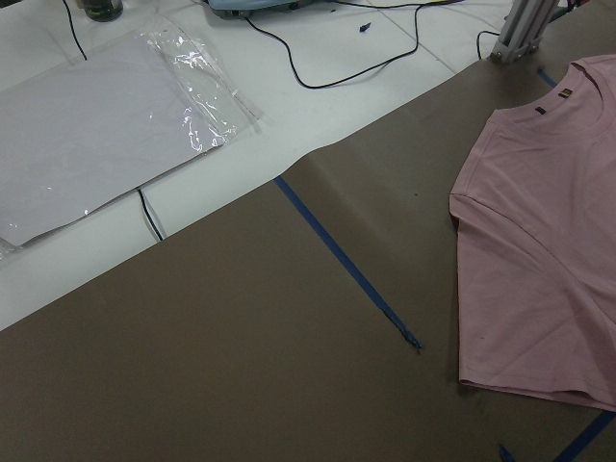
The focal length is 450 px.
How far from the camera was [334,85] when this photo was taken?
75.9 centimetres

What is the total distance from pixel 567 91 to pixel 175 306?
0.576m

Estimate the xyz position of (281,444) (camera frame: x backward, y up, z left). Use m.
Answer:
(-0.401, -0.189, 0.024)

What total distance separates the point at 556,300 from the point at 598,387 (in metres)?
0.089

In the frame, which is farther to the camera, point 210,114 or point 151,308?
point 210,114

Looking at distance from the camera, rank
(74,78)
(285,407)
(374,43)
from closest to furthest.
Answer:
(285,407)
(74,78)
(374,43)

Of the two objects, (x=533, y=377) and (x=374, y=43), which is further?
(x=374, y=43)

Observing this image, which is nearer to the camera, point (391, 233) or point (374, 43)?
point (391, 233)

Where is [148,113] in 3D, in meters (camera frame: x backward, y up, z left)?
(-0.719, 0.194, 0.256)

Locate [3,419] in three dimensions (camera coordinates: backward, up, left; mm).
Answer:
(-410, -171, 281)

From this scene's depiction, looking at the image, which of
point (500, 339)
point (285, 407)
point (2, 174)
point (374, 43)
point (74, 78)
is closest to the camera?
point (285, 407)

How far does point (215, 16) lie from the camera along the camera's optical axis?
84.1 centimetres

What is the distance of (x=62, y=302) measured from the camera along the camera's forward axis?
463 mm

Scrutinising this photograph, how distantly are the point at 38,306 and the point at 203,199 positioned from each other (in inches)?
9.93

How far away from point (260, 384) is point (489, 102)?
0.463 metres

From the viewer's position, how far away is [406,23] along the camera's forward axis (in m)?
0.835

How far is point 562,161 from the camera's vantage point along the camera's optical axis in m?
0.552

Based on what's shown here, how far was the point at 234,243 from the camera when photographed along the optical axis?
1.629 ft

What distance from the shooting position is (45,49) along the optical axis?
79.2 centimetres

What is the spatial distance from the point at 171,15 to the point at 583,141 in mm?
727

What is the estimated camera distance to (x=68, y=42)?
802mm

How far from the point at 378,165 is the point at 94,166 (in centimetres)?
42.3

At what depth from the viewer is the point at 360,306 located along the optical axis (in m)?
0.462
